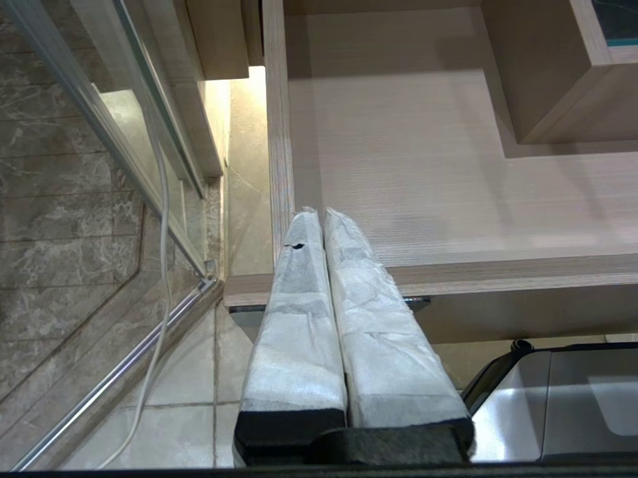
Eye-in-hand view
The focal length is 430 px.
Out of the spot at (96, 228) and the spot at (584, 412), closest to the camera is the spot at (584, 412).
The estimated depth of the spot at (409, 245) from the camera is 44 cm.
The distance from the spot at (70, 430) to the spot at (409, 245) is 50 cm.
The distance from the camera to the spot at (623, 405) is 41 cm.
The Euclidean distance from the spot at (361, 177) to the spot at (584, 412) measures 30 cm.
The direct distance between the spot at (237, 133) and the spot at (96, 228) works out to 30 cm.
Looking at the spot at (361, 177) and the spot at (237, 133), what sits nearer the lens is the spot at (361, 177).
